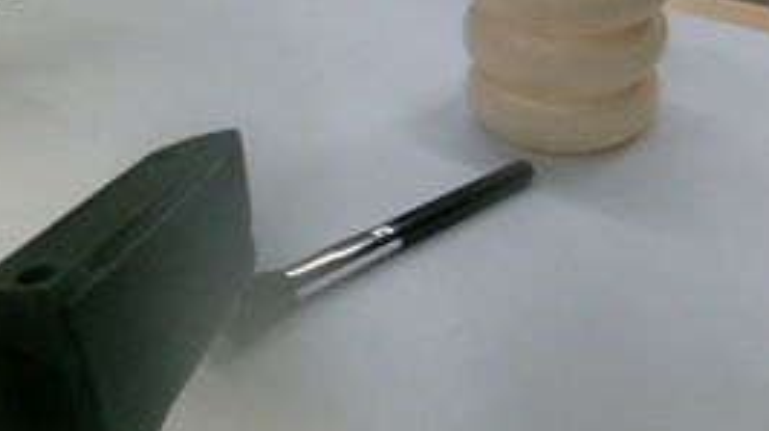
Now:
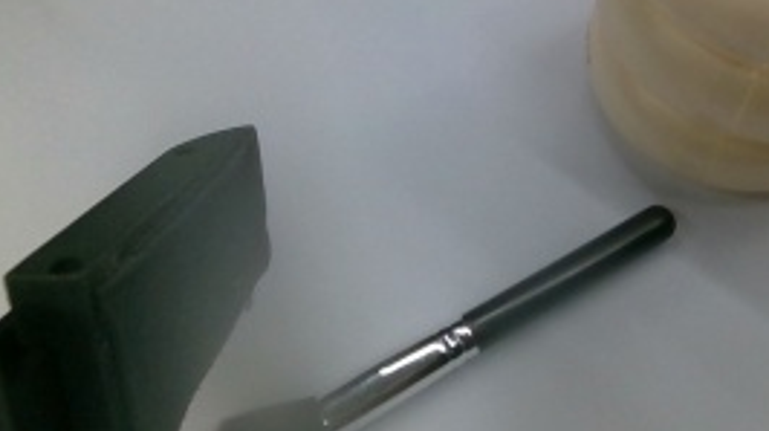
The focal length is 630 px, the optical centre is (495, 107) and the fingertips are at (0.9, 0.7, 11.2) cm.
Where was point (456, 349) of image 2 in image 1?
[384, 238]
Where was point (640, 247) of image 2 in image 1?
[512, 185]
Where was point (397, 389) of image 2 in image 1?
[344, 261]
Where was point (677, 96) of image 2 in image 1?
[517, 75]
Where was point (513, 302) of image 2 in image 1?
[423, 214]
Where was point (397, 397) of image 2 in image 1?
[344, 268]
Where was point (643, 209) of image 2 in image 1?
[510, 163]
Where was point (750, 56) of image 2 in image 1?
[542, 22]
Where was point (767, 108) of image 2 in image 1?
[566, 61]
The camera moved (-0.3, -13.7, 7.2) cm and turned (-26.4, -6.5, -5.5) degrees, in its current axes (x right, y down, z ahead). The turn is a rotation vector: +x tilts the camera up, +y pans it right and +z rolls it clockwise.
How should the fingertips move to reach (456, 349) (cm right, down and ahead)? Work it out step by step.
Match in image 1: (384, 238)
Lens distortion: small
With the camera's turn undone = (384, 238) rotated by (26.4, 6.5, 5.5) degrees = (459, -65)
Shift in y = -65 - 349 = -414 px
Pixels from centre = -65 - 107 = -172 px
Depth = (focal length * move down - pixels from centre * move ahead) / shift = (630 * (-13.7) - (-172) * 7.2) / (-414) = (-8631 - (-1238.4)) / (-414) = -7392.6 / (-414) = 17.9 cm
Right of the camera = (x - centre x) * depth / focal length = (456 - 495) * 17.9 / 630 = -1.1 cm
Down from the camera = (y - centre y) * depth / focal length = (349 - 107) * 17.9 / 630 = 6.9 cm
From the fingertips = (right, down, depth) - fingertips = (-1.1, 6.9, 17.9) - (0.9, 0.7, 11.2) = (-2.0, 6.2, 6.7) cm
Between the fingers? no
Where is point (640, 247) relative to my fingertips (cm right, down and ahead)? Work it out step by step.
Match in image 1: (512, 185)
Lens distortion: small
With the camera's turn undone = (512, 185) rotated by (26.4, 6.5, 5.5) degrees = (595, -110)
Shift in y = -110 - 247 = -357 px
Pixels from centre = -110 - 107 = -217 px
Depth = (focal length * move down - pixels from centre * move ahead) / shift = (630 * (-13.7) - (-217) * 7.2) / (-357) = (-8631 - (-1562.4)) / (-357) = -7068.6 / (-357) = 19.8 cm
Right of the camera = (x - centre x) * depth / focal length = (640 - 495) * 19.8 / 630 = 4.6 cm
Down from the camera = (y - centre y) * depth / focal length = (247 - 107) * 19.8 / 630 = 4.4 cm
From the fingertips = (right, down, depth) - fingertips = (4.6, 4.4, 19.8) - (0.9, 0.7, 11.2) = (3.7, 3.7, 8.6) cm
Between the fingers? no
